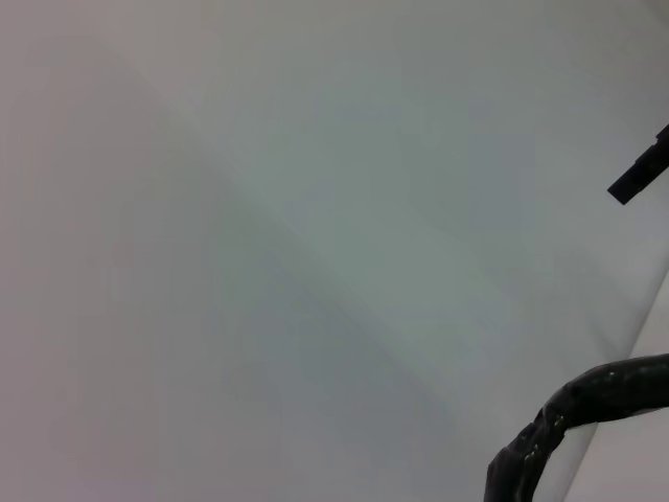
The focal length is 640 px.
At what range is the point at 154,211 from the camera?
378mm

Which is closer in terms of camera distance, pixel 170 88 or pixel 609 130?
pixel 170 88

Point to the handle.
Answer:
(585,402)

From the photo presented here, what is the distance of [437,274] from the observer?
44.5cm

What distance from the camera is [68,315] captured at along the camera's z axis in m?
0.34

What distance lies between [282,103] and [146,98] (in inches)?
3.57

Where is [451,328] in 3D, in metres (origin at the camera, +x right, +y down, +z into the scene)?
(0.084, 0.051, 0.436)

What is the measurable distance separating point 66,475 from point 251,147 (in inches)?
8.64

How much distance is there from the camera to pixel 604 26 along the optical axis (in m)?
0.61

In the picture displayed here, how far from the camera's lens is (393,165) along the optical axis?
45.9cm

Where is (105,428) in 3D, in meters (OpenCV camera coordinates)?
(-0.114, 0.090, 0.330)

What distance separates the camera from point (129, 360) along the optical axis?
346 mm

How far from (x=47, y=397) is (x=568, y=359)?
346 mm

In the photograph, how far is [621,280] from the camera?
51.4 cm

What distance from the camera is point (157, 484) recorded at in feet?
1.08

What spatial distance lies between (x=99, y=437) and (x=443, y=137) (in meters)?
0.32

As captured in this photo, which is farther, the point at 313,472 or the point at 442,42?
the point at 442,42

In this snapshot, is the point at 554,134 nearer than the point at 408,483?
No
